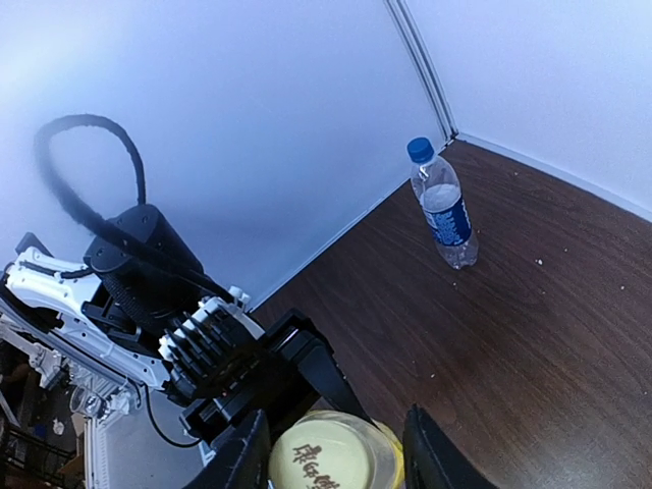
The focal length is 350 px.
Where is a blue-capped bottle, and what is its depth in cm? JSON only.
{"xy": [435, 183], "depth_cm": 41.5}
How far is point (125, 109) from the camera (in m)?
0.480
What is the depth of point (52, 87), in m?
0.398
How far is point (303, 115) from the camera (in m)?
0.636
